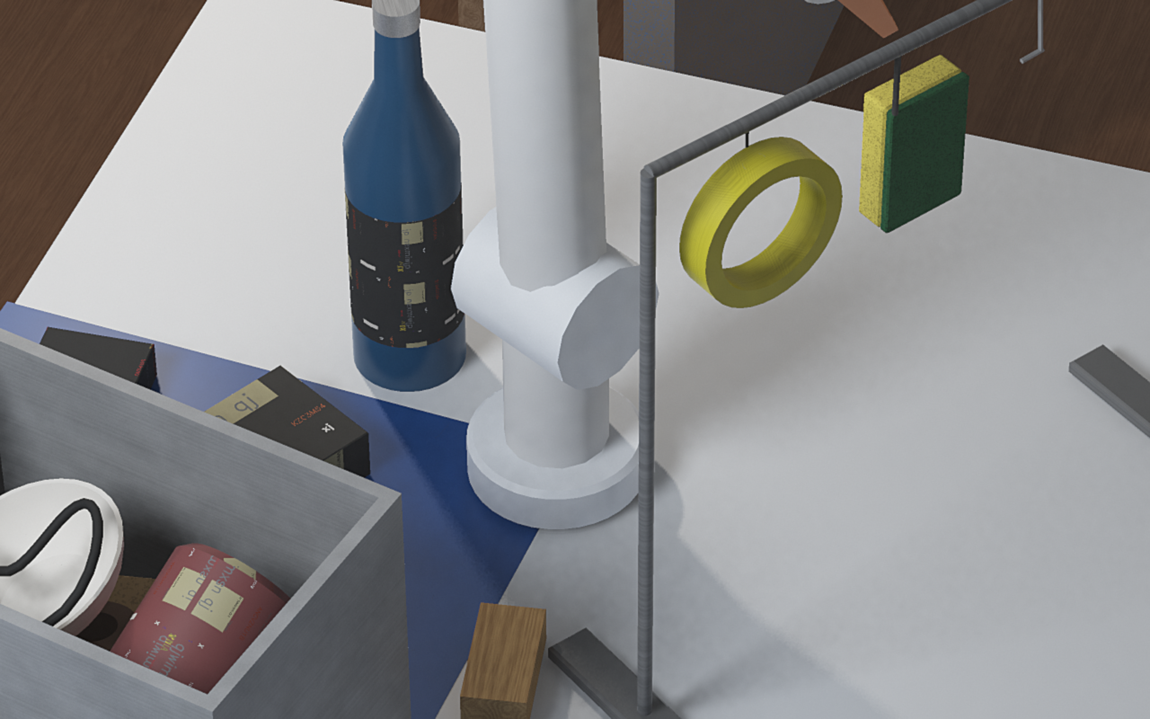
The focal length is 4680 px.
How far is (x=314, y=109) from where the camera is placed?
3.335 m

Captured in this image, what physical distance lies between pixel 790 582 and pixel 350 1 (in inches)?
79.36

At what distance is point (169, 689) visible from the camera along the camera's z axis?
2621 mm

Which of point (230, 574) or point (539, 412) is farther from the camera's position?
point (539, 412)

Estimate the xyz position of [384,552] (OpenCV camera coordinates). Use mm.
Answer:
(-111, 113, 2743)

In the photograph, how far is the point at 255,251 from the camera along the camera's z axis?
3224 mm

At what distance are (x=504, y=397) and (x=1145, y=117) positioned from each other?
187.1 cm

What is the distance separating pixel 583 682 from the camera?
2.911 metres

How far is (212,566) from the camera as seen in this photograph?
2735mm

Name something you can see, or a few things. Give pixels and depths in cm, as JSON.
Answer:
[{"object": "block", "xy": [503, 662], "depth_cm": 290.0}, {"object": "sponge", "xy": [914, 144], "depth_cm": 273.3}]

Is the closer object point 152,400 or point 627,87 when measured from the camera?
point 152,400

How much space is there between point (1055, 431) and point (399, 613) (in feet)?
1.721

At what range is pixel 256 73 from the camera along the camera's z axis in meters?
3.365

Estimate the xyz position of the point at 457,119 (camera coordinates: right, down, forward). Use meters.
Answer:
(-0.083, -0.171, 3.326)

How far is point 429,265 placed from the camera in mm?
3048

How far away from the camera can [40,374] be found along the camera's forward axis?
283.2 centimetres

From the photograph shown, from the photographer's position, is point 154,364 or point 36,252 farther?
point 36,252

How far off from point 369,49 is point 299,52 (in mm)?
51
